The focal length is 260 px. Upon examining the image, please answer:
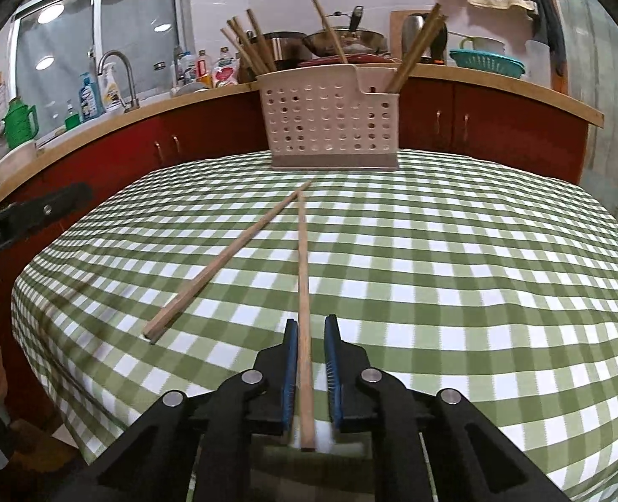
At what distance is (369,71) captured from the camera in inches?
11.59

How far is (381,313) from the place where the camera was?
133 mm

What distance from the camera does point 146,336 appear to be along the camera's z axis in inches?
4.94

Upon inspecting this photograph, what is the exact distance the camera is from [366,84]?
307 mm

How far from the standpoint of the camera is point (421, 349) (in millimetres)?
111

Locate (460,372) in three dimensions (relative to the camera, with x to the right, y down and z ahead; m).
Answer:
(0.071, 0.056, 0.097)

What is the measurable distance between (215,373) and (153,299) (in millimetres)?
88

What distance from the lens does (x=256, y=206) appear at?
0.27 metres

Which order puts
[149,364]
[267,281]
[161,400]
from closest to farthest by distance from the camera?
[161,400] → [149,364] → [267,281]

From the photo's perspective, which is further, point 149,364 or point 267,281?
point 267,281

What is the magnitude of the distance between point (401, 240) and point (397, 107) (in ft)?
0.65

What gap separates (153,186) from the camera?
0.43 meters

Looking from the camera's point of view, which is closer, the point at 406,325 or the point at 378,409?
the point at 378,409

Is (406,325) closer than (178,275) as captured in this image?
Yes

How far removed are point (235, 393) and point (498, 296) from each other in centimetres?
15.2

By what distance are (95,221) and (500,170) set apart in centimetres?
68.9

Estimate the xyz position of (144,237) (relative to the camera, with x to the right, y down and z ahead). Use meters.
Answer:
(-0.184, -0.017, 0.247)

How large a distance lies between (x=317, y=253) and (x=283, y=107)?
231 millimetres

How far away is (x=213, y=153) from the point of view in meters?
0.82

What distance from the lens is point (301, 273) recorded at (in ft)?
0.53

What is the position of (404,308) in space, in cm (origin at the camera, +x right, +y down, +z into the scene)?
(5.2, 3.1, 13.3)

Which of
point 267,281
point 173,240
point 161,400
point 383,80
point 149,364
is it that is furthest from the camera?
point 383,80

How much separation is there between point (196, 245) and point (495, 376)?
23.5cm
